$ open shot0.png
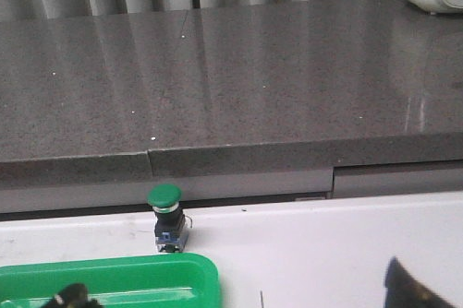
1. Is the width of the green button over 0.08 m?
No
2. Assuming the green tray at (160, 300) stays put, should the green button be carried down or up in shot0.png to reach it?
Down
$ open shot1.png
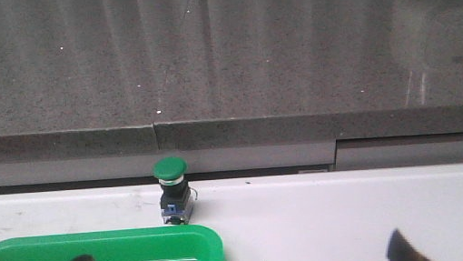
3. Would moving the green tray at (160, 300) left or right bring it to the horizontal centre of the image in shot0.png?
Right
